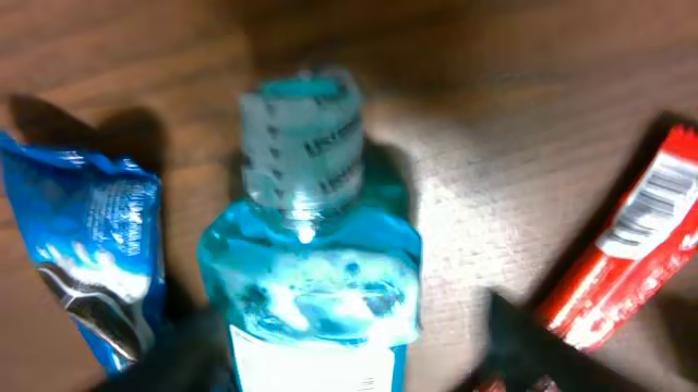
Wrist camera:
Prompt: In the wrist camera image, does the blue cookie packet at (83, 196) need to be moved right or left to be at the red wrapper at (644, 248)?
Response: right

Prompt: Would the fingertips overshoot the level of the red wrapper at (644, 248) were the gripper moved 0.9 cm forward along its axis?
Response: No.

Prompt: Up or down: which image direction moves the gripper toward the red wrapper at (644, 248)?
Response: up

